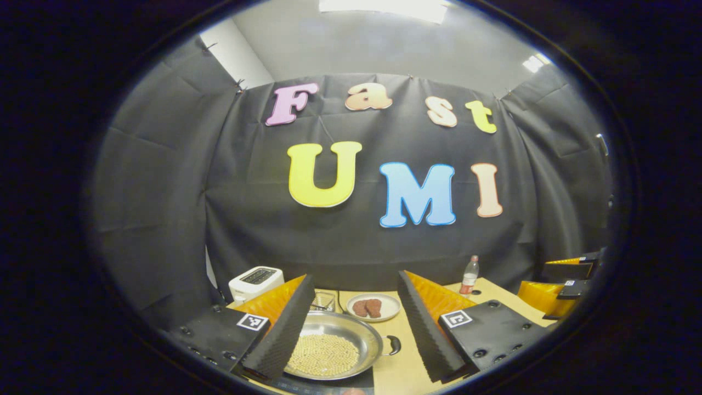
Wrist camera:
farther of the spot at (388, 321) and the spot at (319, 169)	the spot at (319, 169)
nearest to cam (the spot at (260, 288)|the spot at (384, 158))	the spot at (260, 288)
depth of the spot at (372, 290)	713 mm
